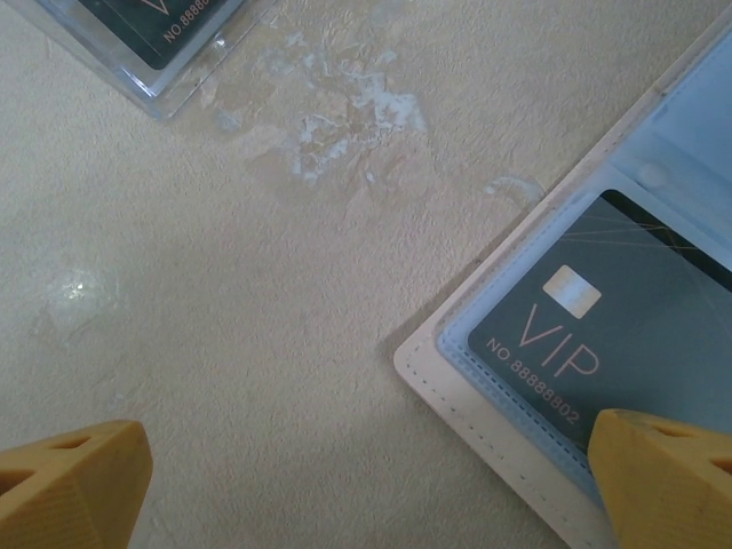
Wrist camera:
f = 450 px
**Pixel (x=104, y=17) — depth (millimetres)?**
123 millimeters

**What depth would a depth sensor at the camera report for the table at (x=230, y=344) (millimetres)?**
124 millimeters

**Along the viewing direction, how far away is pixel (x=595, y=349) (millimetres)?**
103 millimeters

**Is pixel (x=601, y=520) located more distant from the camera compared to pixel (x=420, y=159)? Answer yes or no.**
no

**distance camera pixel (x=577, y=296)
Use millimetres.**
107 millimeters

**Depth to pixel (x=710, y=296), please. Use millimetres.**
102 millimeters

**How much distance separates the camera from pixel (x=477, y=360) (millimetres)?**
109 millimeters

